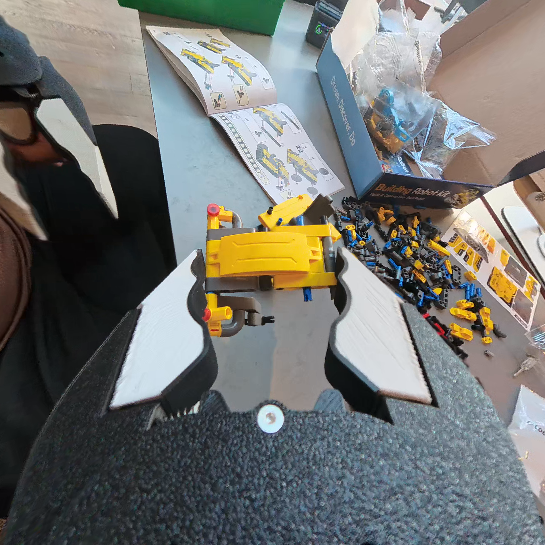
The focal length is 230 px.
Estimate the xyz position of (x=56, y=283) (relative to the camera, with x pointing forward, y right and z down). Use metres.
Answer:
(0.287, -0.271, 0.014)

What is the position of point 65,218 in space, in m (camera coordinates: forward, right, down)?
(0.329, -0.298, -0.077)

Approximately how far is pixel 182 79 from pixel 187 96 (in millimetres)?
32

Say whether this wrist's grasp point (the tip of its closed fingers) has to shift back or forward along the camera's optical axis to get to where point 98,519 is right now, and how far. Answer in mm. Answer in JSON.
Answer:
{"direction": "back", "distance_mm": 115}

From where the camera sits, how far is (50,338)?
0.25m

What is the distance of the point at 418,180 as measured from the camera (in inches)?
12.50

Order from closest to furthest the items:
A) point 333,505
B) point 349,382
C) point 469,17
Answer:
point 333,505 → point 349,382 → point 469,17

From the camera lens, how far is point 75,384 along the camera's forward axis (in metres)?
0.06

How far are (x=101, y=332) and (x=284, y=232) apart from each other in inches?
10.51

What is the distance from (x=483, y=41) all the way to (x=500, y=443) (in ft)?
2.28

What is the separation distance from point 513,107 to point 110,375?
0.63m

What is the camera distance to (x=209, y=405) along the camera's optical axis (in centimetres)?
5.7

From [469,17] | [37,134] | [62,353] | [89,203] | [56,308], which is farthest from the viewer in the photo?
[469,17]

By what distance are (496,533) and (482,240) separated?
0.51 meters

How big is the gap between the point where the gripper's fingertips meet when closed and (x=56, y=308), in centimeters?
28.2

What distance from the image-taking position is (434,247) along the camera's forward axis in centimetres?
34.9

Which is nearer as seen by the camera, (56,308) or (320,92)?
(56,308)

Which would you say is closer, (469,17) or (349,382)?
(349,382)

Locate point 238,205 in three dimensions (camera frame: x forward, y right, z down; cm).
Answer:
(28.0, -4.1, -8.2)

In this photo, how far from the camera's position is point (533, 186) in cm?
38.0

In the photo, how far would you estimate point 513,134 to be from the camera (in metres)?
0.37

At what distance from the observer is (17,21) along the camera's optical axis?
113.0 centimetres

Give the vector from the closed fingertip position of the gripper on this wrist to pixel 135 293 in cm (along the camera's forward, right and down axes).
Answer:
(21.2, -21.8, 4.7)

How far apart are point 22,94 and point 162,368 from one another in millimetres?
260

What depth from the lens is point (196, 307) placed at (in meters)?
0.09

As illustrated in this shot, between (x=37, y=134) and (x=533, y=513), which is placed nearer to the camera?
(x=533, y=513)

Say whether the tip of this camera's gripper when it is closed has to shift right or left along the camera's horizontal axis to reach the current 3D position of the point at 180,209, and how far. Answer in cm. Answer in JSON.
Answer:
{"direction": "left", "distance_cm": 10.2}
